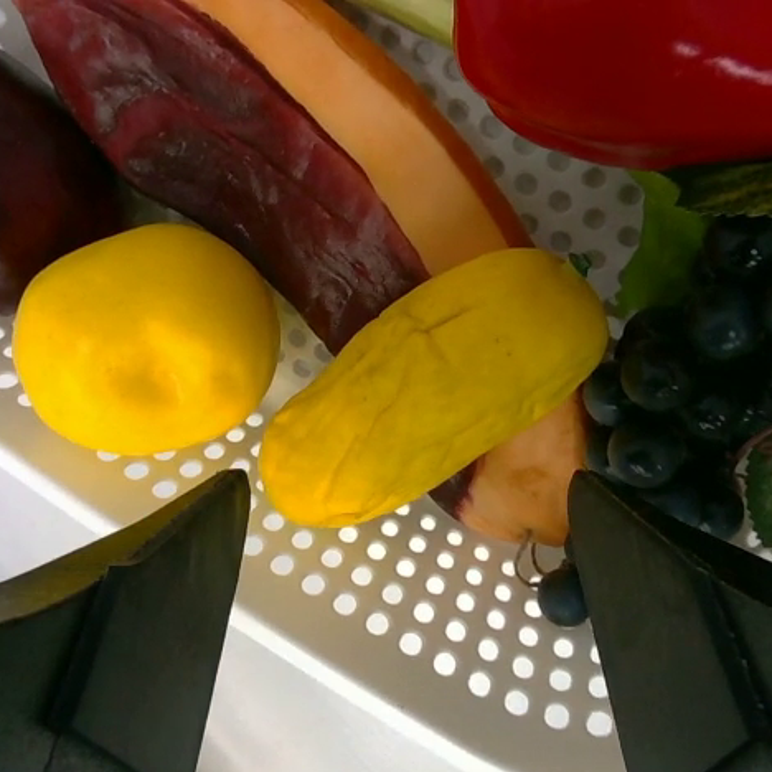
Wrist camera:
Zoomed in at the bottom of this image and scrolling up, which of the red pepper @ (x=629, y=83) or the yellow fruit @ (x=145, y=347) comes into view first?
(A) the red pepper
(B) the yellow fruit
(B)
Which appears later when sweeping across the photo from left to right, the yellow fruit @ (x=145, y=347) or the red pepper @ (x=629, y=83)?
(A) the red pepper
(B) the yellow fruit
(A)
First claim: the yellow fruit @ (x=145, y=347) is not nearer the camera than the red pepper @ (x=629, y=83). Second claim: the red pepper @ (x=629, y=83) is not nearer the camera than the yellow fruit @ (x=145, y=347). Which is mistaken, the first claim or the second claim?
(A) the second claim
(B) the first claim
(A)
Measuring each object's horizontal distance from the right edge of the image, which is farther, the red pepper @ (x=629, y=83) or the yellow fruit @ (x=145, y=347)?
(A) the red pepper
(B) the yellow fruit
(B)
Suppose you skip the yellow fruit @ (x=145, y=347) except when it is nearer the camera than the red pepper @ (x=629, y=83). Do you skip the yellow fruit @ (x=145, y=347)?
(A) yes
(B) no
(A)
